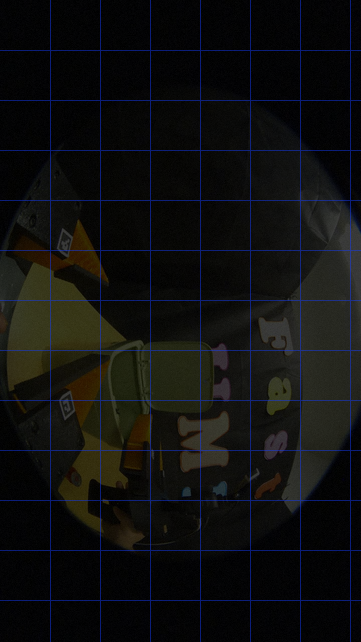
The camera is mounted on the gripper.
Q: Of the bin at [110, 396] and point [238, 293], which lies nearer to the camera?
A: bin at [110, 396]
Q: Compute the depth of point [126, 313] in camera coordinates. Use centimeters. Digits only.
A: 99.3
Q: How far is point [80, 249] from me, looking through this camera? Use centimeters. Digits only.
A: 8.2
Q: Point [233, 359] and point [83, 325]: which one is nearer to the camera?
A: point [83, 325]
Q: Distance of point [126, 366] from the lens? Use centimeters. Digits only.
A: 39.8
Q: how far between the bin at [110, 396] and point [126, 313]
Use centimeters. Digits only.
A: 84.4
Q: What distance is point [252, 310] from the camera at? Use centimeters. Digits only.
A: 92.8
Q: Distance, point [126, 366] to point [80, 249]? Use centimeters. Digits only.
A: 37.1
